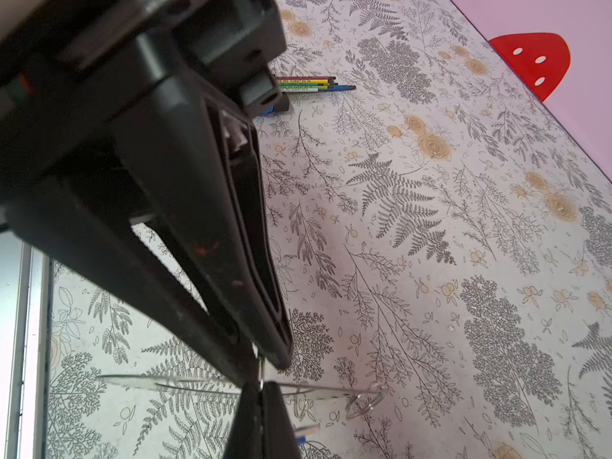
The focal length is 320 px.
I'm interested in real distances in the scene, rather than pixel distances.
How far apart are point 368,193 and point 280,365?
12.43 inches

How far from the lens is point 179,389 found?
251 millimetres

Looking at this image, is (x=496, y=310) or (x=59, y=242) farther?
(x=496, y=310)

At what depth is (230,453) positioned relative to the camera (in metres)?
0.07

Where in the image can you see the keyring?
[167, 382]

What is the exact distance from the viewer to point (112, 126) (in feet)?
0.20

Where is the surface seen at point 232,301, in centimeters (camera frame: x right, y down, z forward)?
(-2.0, 1.8, 8.4)

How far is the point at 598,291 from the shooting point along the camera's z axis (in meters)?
0.41

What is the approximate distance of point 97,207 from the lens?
7.1 cm

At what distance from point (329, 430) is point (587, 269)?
35.7 centimetres

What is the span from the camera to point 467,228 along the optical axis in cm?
40.4

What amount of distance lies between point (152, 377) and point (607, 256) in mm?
524

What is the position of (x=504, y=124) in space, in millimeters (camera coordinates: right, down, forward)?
(289, -147, 514)

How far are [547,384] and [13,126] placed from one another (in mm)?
430

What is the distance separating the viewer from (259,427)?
7.5 centimetres

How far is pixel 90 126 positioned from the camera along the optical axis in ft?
0.20

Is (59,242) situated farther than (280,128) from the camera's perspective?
No

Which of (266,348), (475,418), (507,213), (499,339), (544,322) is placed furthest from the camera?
(507,213)
